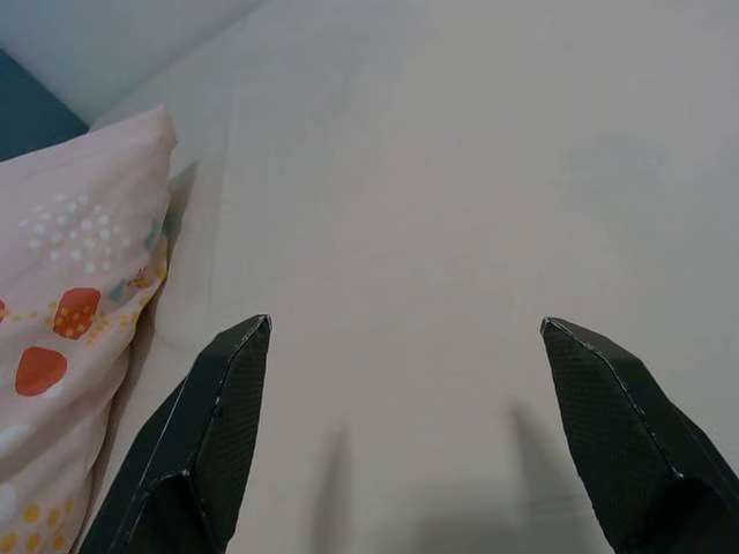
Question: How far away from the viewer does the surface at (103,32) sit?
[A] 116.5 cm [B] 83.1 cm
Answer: B

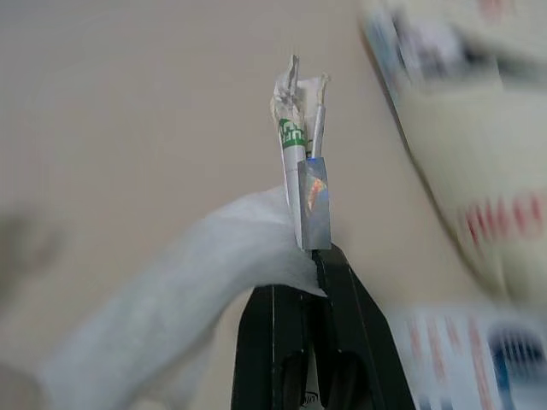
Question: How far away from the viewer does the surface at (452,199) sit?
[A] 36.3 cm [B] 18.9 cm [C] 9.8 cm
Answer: A

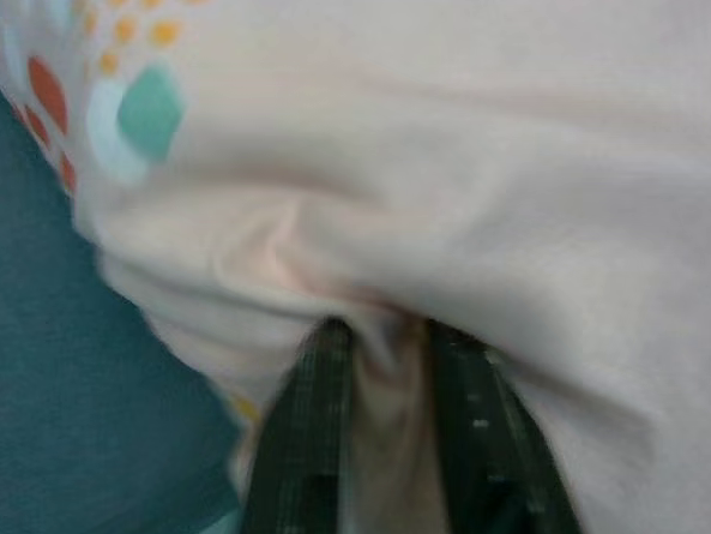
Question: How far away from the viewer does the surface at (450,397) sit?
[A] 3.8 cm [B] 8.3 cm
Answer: B

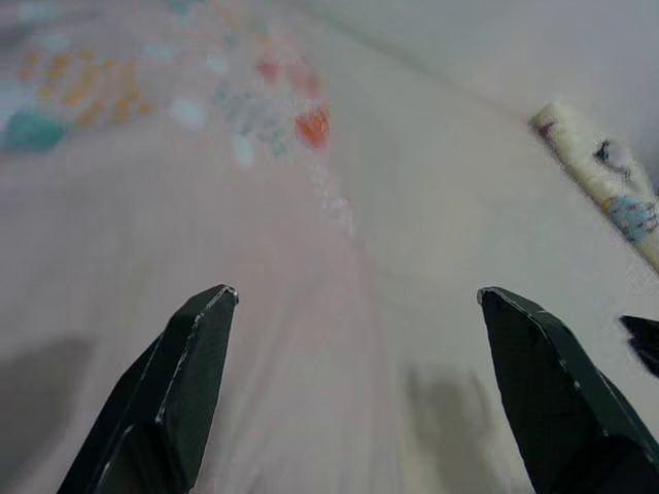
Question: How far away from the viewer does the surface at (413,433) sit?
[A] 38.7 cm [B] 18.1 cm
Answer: A

